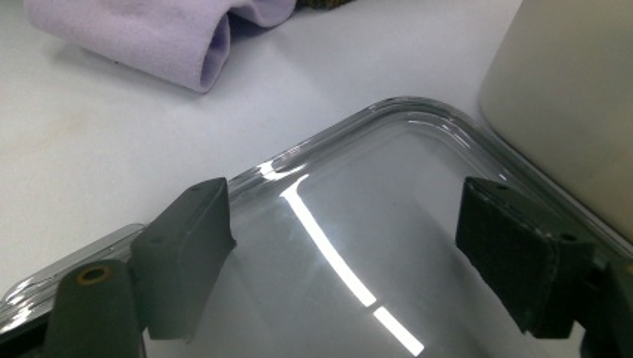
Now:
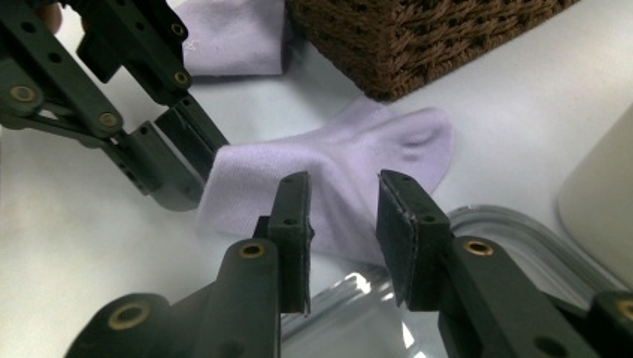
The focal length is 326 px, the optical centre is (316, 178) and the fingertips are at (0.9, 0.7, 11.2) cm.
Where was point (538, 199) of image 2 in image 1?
[463, 94]
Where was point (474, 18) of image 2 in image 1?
out of view
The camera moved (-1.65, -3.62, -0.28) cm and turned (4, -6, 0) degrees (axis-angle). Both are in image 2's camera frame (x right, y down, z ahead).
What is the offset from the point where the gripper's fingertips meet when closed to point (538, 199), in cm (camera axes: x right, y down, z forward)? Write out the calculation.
Match in image 1: (463, 94)
Lens distortion: small
With the camera's turn undone = (463, 94) rotated by (-4, 6, 0) degrees = (503, 114)
Disparity in y = 114 - 199 = -85 px
Pixels from centre = 114 - 178 = -64 px
Depth = (focal length * move down - pixels from centre * move ahead) / disparity = (326 * (-3.62) - (-64) * (-0.28)) / (-85) = (-1180.12 - 17.92) / (-85) = -1198.04 / (-85) = 14.1 cm
Right of the camera = (x - centre x) * depth / focal length = (538 - 316) * 14.1 / 326 = 9.6 cm
Down from the camera = (y - centre y) * depth / focal length = (199 - 178) * 14.1 / 326 = 0.9 cm
Offset = (right, down, depth) - fingertips = (9.6, 0.9, 14.1) - (0.9, 0.7, 11.2) = (8.7, 0.2, 2.9) cm
Between the fingers? no
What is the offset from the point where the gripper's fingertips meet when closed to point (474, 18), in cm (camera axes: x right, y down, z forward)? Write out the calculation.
Match in image 1: out of view, so can't triangulate
Estimated depth: about 16.8 cm
Right of the camera = (x - centre x) * depth / focal length = (474 - 316) * 16.8 / 326 = 8.1 cm
Down from the camera = (y - centre y) * depth / focal length = (18 - 178) * 16.8 / 326 = -8.2 cm
Offset = (right, down, depth) - fingertips = (8.1, -8.2, 16.8) - (0.9, 0.7, 11.2) = (7.2, -8.9, 5.6) cm
Between the fingers? no
